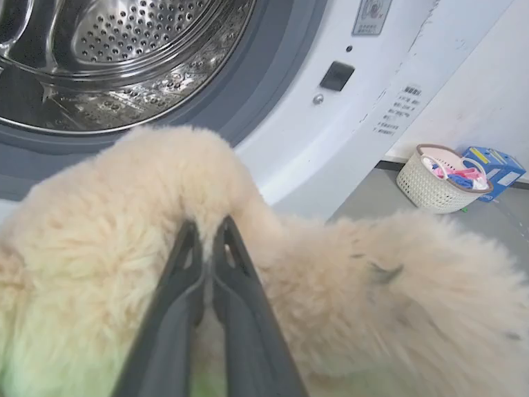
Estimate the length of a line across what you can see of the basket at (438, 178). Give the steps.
True size ≈ 26.7 cm
Endpoints: (409, 159), (472, 201)
Apparent size = √((472 - 409)² + (201 - 159)²) = 76 px
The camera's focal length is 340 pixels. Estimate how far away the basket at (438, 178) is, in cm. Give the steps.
Distance = focal length · true size / apparent size = 340 · 26.7 / 76 = 119.4 cm
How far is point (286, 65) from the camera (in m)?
0.254
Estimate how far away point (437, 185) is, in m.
1.142
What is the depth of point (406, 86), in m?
0.276
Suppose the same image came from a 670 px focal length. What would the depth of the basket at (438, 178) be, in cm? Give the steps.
Distance = focal length · true size / apparent size = 670 · 26.7 / 76 = 235.4 cm
